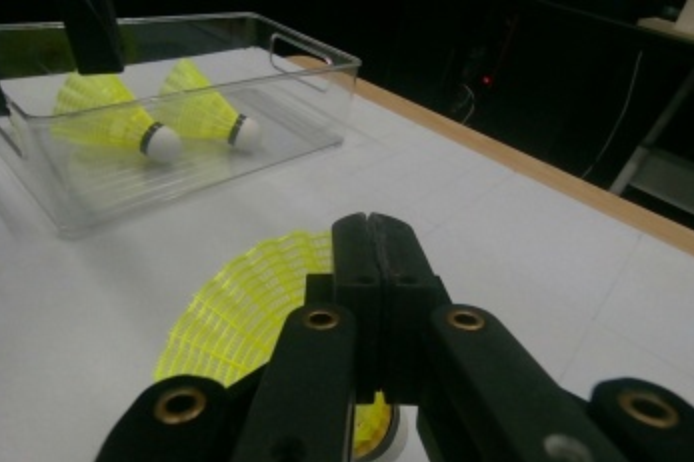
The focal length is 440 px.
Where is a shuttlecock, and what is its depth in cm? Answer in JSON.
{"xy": [203, 117], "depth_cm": 27.6}
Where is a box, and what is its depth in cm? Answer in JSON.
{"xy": [273, 95], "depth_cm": 31.0}
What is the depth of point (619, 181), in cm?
144.9
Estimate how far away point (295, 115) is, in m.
0.340
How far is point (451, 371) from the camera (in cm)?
6.4
